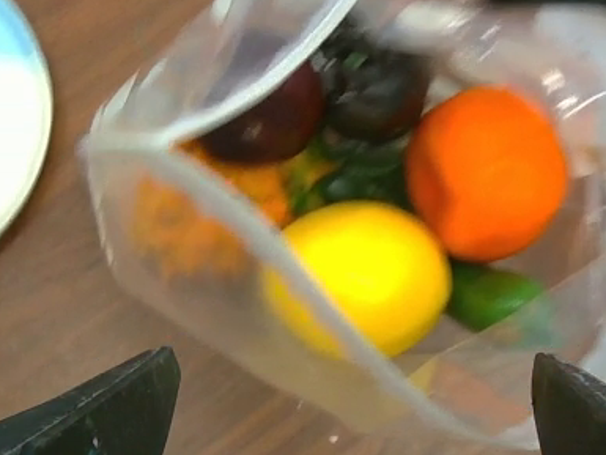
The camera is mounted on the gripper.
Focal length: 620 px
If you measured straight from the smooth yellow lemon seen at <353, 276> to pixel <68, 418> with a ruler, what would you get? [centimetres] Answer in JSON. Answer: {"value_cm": 13.9}
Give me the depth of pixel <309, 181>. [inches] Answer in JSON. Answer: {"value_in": 10.6}
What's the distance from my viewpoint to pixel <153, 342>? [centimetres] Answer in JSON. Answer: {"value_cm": 33.5}
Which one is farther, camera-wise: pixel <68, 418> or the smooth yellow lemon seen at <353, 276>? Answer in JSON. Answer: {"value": "smooth yellow lemon seen at <353, 276>"}
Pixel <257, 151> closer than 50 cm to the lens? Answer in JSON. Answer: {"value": true}
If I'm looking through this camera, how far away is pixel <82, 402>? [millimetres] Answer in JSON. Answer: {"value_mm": 111}
